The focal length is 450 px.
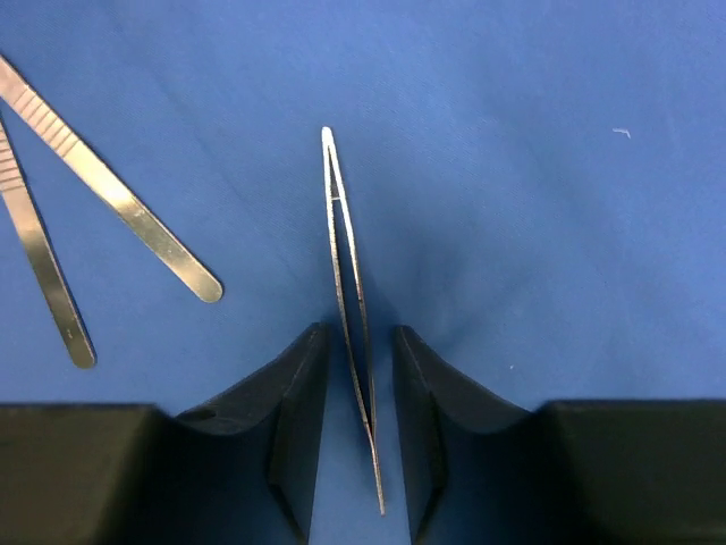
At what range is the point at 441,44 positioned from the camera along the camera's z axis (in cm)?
12.8

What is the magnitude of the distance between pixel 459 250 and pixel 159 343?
109 millimetres

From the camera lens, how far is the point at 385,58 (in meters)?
0.130

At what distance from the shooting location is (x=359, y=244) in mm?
145

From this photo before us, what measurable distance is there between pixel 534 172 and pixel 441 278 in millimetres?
44

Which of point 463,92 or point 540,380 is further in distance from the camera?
point 540,380

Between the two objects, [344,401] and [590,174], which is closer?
[590,174]

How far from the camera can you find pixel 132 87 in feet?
0.445

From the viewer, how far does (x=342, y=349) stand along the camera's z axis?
0.154 m

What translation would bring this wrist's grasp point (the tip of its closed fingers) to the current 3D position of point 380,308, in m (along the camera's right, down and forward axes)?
(0.010, -0.006, 0.001)

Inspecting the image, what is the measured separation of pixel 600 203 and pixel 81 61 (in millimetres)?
166

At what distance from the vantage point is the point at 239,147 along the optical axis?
5.46 inches

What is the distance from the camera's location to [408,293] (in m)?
0.148

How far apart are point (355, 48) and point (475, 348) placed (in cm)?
10.2

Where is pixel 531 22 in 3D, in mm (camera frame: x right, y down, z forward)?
(49, -71, 126)

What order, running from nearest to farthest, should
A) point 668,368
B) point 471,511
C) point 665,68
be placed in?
1. point 471,511
2. point 665,68
3. point 668,368

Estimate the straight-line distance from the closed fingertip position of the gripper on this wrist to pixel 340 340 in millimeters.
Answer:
8

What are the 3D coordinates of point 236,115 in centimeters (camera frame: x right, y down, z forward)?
(-3.8, -4.8, 13.6)

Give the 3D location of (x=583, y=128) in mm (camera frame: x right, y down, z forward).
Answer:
(67, -42, 133)

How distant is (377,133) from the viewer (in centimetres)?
13.6

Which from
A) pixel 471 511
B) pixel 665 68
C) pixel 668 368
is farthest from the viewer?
pixel 668 368

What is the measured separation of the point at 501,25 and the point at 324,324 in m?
0.102

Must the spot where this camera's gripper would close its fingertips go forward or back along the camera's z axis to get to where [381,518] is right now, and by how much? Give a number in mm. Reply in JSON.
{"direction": "forward", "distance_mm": 22}

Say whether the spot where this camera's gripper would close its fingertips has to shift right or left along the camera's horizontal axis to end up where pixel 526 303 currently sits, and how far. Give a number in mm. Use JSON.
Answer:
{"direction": "right", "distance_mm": 58}

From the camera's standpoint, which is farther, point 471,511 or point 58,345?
point 58,345

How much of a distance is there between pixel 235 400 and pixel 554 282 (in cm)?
10.9

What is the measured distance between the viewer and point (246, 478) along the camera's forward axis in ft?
0.176
